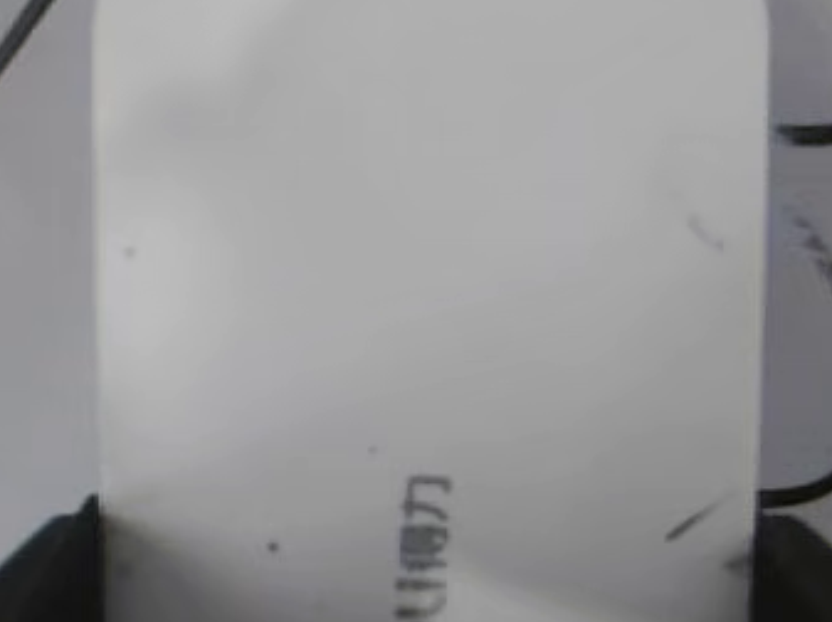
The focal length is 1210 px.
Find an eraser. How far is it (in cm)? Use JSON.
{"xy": [428, 238], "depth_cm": 11.1}
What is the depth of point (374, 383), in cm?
11.1
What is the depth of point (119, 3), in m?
0.111
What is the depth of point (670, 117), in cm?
11.0
